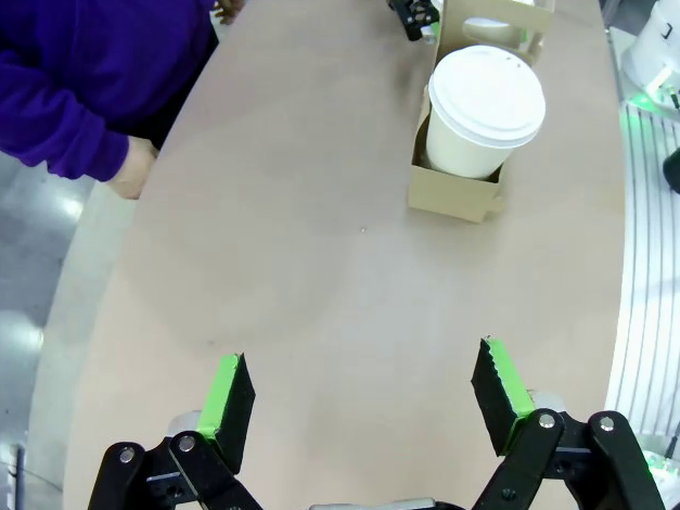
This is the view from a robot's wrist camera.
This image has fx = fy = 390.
How far off is the carrier near <456, 194> from whoever took this picture?
approximately 36.4 cm

How far back from the lens is the point at <277, 76>?
approximately 50.9 cm

Tell me the distance from the viewpoint to the point at <318, 179>.
approximately 45.1 cm

